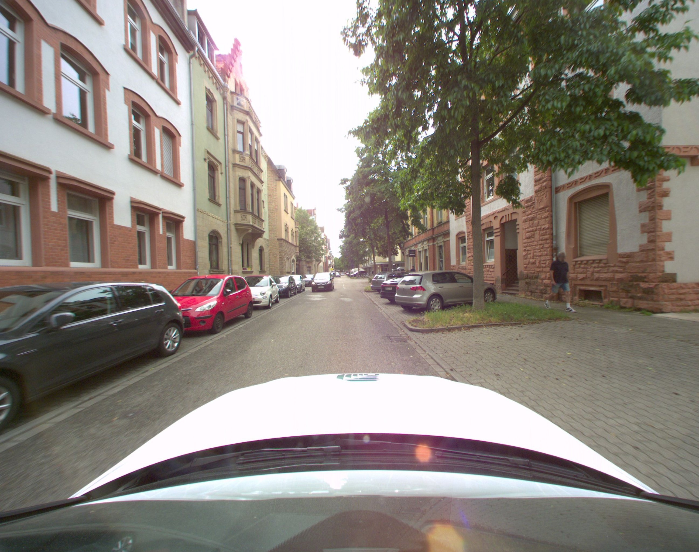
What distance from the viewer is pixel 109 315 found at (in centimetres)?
383

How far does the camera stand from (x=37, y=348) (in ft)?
9.52

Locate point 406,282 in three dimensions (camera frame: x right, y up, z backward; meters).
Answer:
(1.89, -0.29, -9.43)

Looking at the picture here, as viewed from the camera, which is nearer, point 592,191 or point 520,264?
point 592,191

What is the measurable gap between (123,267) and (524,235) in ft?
49.4

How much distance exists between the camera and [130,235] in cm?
829

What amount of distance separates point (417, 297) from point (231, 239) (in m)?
11.9

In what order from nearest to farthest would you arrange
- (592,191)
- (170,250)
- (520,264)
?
(592,191) < (170,250) < (520,264)

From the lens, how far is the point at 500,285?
44.2ft

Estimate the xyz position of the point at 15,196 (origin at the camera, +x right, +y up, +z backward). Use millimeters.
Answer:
(-7238, 1633, -5582)

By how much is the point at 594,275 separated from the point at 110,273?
14861 mm

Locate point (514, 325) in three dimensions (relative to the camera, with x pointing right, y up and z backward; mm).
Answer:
(3995, -1247, -6515)

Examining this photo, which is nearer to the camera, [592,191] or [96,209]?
[96,209]

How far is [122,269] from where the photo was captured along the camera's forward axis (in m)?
7.85

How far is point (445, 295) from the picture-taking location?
9120 mm

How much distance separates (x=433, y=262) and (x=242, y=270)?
1592cm

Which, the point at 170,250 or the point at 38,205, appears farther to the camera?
the point at 170,250

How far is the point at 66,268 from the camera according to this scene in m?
6.22

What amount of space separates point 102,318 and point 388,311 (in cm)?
804

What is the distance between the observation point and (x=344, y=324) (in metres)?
7.79

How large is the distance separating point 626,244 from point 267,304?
41.0 feet

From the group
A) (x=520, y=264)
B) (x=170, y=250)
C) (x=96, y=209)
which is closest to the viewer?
(x=96, y=209)

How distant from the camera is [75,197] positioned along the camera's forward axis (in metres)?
6.94
